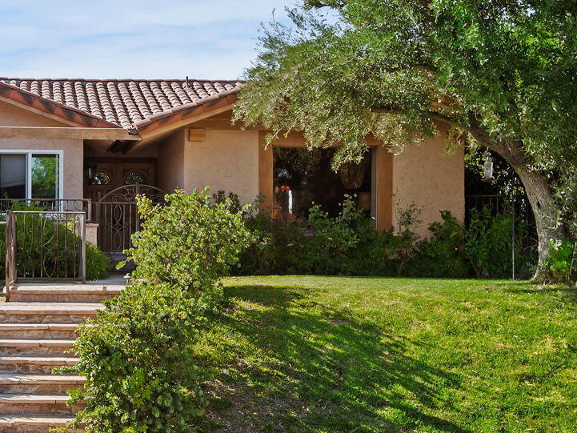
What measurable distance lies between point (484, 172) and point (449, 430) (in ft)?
21.2

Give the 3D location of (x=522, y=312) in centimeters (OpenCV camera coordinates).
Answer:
(256, 109, 1063)

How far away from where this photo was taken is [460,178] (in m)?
16.9

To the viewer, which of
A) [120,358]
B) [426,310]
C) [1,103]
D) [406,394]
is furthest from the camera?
[1,103]

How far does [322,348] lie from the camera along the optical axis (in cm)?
939

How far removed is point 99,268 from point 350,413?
17.2 feet

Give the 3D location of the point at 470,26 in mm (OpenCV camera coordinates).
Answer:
(1781, -1948, 9331)

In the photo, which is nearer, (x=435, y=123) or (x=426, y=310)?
(x=426, y=310)

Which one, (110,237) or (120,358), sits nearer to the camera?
(120,358)

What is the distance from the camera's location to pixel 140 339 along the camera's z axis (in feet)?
24.6

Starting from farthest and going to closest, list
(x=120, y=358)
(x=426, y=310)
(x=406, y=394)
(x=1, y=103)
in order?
(x=1, y=103) → (x=426, y=310) → (x=406, y=394) → (x=120, y=358)

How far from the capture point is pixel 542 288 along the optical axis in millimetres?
11651

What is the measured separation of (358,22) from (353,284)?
3.66 meters

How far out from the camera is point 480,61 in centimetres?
950

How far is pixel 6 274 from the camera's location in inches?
426

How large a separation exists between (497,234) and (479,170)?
1384mm

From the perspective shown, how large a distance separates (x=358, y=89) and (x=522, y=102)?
2.49m

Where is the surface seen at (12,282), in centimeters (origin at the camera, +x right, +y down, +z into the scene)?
(-339, 82, 1003)

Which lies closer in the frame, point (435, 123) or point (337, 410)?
point (337, 410)

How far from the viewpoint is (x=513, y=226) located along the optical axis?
1637 centimetres

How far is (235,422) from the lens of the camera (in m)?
8.01

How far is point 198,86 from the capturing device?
61.9ft

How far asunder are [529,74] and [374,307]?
3119 mm
